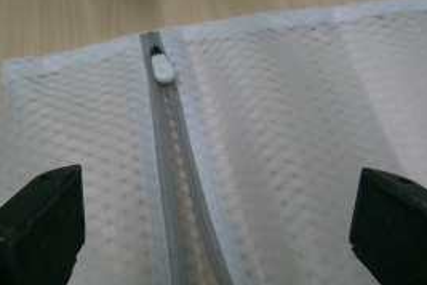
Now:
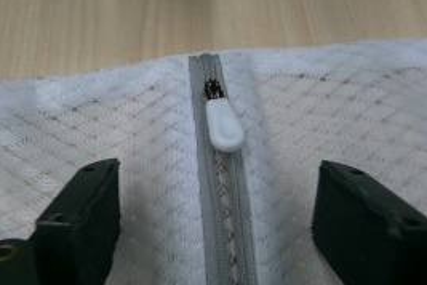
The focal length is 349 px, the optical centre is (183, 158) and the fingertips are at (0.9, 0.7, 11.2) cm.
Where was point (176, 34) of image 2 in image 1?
[131, 22]
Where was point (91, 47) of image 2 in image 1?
[76, 34]
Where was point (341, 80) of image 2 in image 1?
[237, 38]
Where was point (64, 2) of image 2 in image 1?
[55, 8]
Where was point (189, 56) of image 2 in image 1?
[140, 34]
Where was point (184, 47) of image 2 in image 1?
[137, 29]
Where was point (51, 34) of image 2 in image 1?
[49, 29]
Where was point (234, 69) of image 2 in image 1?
[169, 38]
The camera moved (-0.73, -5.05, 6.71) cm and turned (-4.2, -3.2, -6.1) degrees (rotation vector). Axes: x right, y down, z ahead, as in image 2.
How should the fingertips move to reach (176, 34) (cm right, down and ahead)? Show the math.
In image 1: (131, 22)
Lens distortion: small
Without the rotation = (131, 22) rotated by (4.2, 3.2, 6.1) degrees = (166, -11)
Shift in y = -11 − 34 = -45 px
Pixels from centre = -11 − 158 = -169 px
Depth = (focal length × move down − pixels from centre × move ahead) ÷ shift = (349 × (-5.05) − (-169) × 6.71) ÷ (-45) = (-1762.45 − (-1133.99)) ÷ (-45) = -628.46 ÷ (-45) = 14.0 cm
Right of the camera = (x − centre x) × depth ÷ focal length = (176 − 183) × 14.0 ÷ 349 = -0.3 cm
Down from the camera = (y − centre y) × depth ÷ focal length = (34 − 158) × 14.0 ÷ 349 = -5.0 cm
From the fingertips = (right, down, depth) − fingertips = (-0.3, -5.0, 14.0) − (0.9, 0.7, 11.2) = (-1.2, -5.7, 2.8) cm
Would the fingertips close on that exact spot? no
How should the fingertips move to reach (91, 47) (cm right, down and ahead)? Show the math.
In image 1: (76, 34)
Lens distortion: small
Without the rotation = (76, 34) rotated by (4.2, 3.2, 6.1) degrees = (109, -3)
Shift in y = -3 − 47 = -50 px
Pixels from centre = -3 − 158 = -161 px
Depth = (focal length × move down − pixels from centre × move ahead) ÷ shift = (349 × (-5.05) − (-161) × 6.71) ÷ (-50) = (-1762.45 − (-1080.31)) ÷ (-50) = -682.14 ÷ (-50) = 13.6 cm
Right of the camera = (x − centre x) × depth ÷ focal length = (91 − 183) × 13.6 ÷ 349 = -3.6 cm
Down from the camera = (y − centre y) × depth ÷ focal length = (47 − 158) × 13.6 ÷ 349 = -4.3 cm
From the fingertips = (right, down, depth) − fingertips = (-3.6, -4.3, 13.6) − (0.9, 0.7, 11.2) = (-4.5, -5.0, 2.4) cm
Would the fingertips close on that exact spot? no
